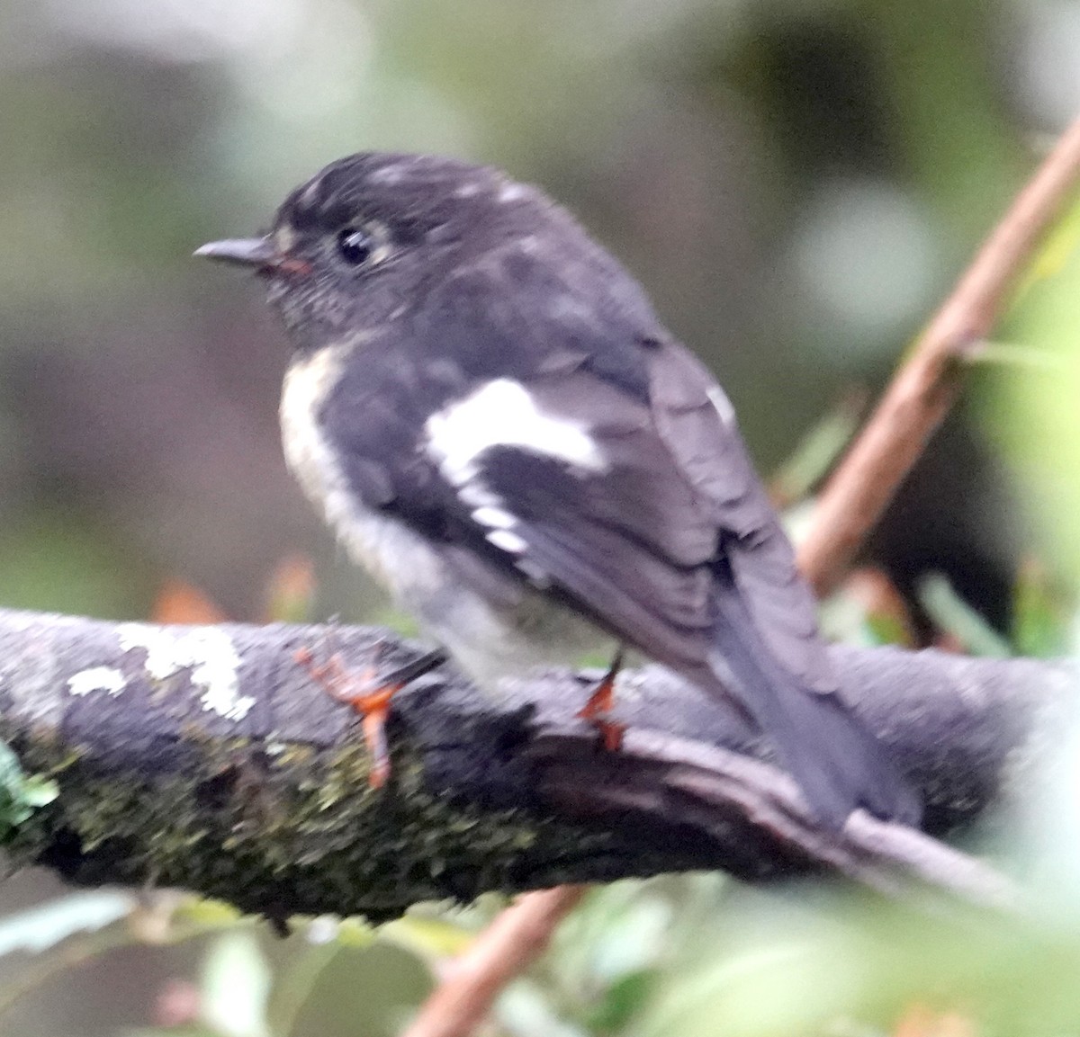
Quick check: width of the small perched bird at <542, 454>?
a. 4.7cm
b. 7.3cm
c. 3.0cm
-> a.
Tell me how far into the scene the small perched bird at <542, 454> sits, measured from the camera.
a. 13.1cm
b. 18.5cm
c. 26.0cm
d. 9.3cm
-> c.
